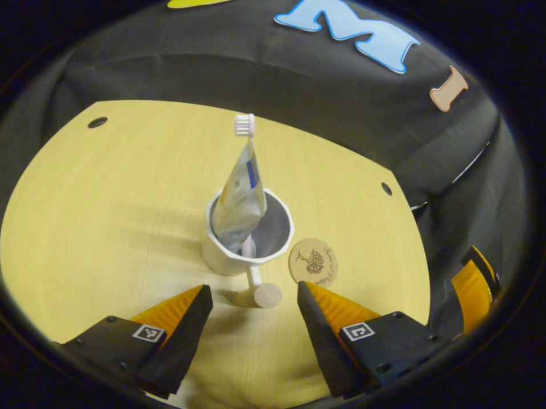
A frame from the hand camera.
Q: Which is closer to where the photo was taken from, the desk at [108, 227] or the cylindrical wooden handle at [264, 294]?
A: Closer: the cylindrical wooden handle
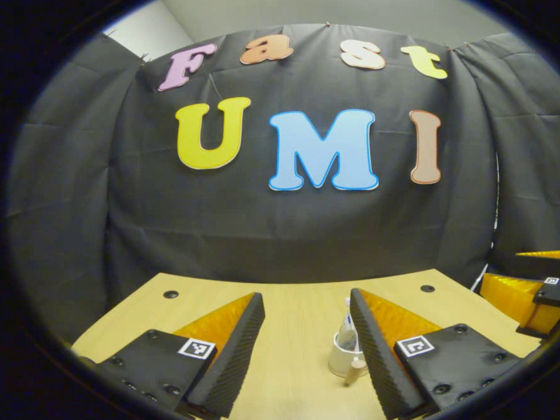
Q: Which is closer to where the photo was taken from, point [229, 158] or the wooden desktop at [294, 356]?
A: Closer: the wooden desktop at [294, 356]
